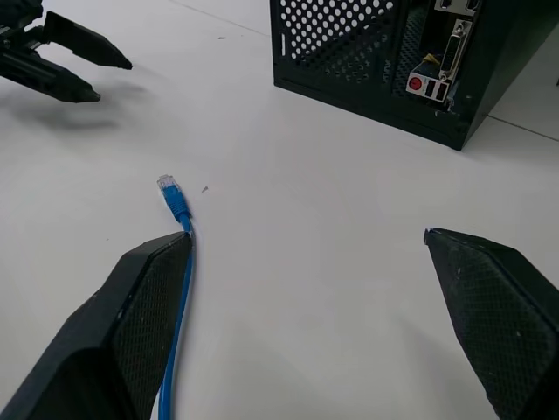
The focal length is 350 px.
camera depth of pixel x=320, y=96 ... 0.314 m.
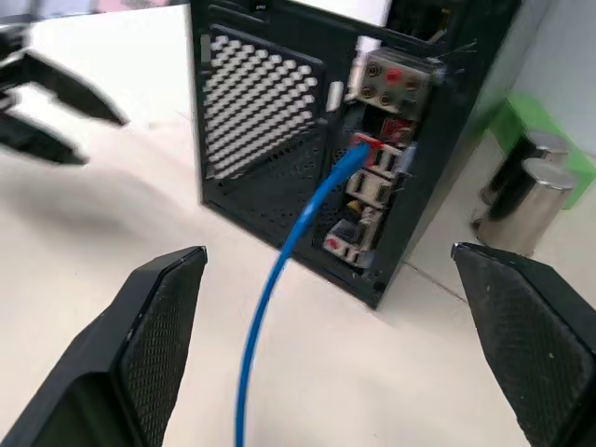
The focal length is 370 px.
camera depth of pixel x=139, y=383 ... 0.062 m.
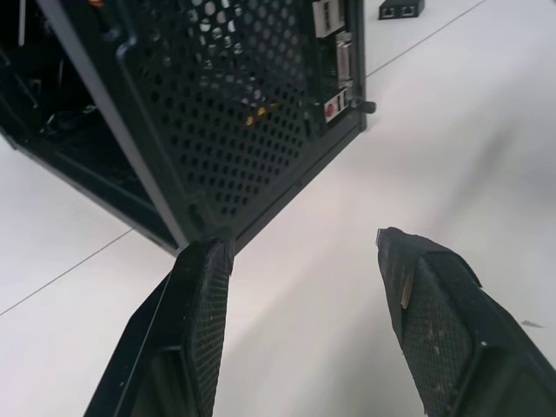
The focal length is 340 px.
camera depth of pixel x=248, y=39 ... 0.171 m.
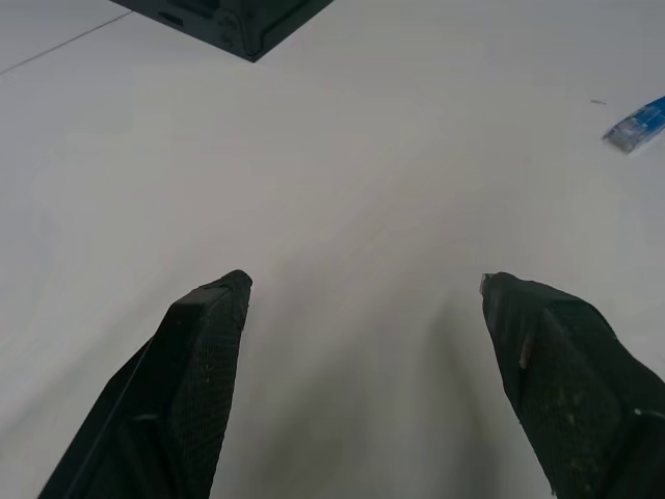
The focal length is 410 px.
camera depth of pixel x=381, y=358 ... 0.117 m.
